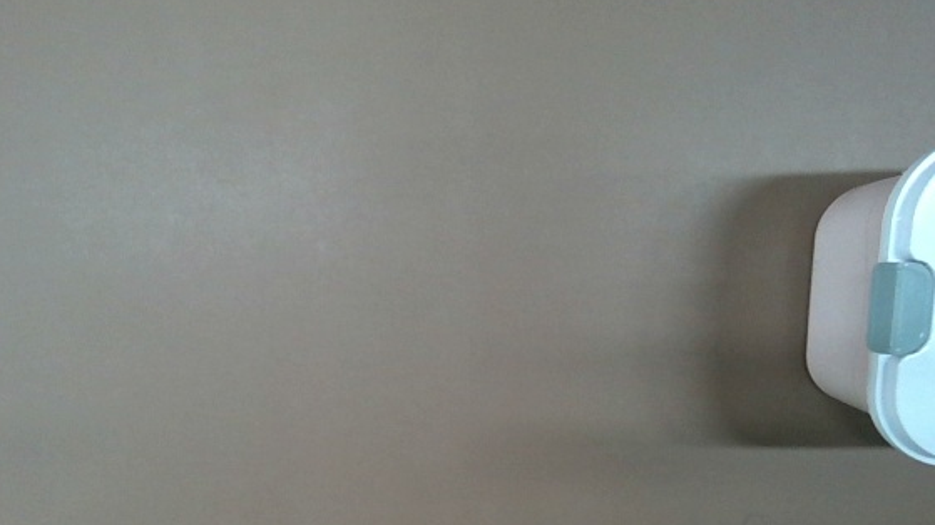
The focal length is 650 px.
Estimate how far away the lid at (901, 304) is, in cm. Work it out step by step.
True span ≈ 19.7 cm
Edge pixels: (901, 176), (901, 450)
Apparent span = 450 − 176 = 274 px
Distance from the camera = focal length × true span / apparent span = 650 × 19.7 / 274 = 46.7 cm
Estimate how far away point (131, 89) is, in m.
0.598
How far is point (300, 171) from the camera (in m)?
0.605
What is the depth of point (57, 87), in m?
0.600
